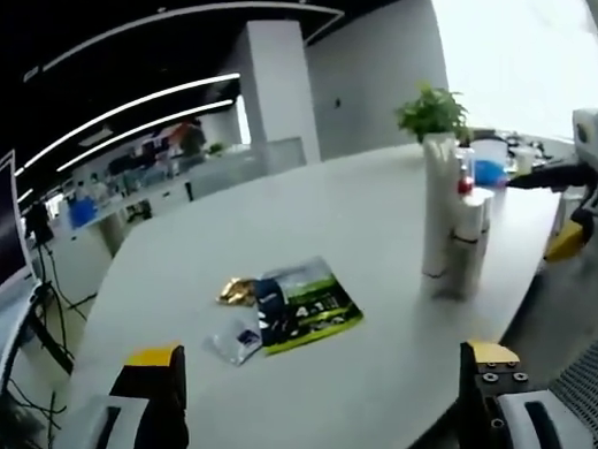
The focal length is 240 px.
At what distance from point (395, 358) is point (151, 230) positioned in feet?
2.901

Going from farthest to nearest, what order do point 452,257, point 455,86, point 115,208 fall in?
point 115,208 > point 455,86 > point 452,257

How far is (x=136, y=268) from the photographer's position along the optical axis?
507 millimetres

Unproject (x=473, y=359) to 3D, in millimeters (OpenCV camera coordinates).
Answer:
(70, 54, 69)

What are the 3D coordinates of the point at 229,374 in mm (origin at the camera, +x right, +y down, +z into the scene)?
(-75, 153, 210)

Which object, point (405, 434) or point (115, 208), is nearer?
point (405, 434)

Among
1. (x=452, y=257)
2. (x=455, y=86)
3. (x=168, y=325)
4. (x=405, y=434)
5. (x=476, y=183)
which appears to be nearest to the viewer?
(x=405, y=434)

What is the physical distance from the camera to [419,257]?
331mm

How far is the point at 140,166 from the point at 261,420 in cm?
533.7

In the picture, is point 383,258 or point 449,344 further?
point 383,258

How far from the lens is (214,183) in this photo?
1.261 metres

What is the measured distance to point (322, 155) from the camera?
354.6 cm

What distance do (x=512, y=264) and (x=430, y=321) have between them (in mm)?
182

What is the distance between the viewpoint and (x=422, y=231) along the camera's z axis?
39.7cm

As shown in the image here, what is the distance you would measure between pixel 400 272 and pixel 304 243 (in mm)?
195

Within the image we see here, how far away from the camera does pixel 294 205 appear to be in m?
0.669

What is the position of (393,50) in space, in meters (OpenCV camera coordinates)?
(0.984, -1.935, 2.018)

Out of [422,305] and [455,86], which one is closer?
[422,305]

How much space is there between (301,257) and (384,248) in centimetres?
13.8

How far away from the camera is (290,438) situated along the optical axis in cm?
13.9

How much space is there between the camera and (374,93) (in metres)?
2.508

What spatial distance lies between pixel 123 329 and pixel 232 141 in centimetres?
520.9

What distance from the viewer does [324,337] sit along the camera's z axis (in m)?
0.238
